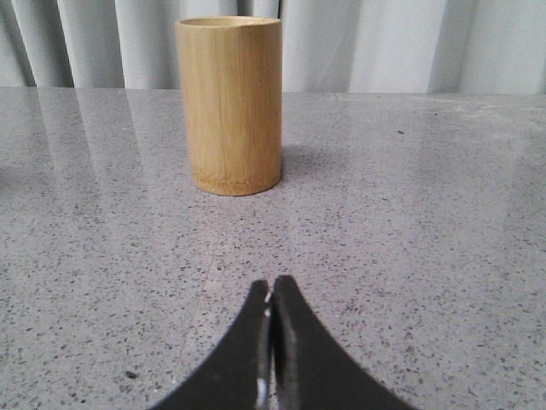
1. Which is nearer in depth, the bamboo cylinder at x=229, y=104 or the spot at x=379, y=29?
bamboo cylinder at x=229, y=104
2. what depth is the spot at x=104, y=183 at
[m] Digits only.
0.364
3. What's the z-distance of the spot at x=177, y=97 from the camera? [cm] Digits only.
62.4
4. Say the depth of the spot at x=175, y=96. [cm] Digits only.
62.9
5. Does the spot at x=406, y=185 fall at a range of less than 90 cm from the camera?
Yes
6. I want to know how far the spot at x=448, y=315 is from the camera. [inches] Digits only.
8.6
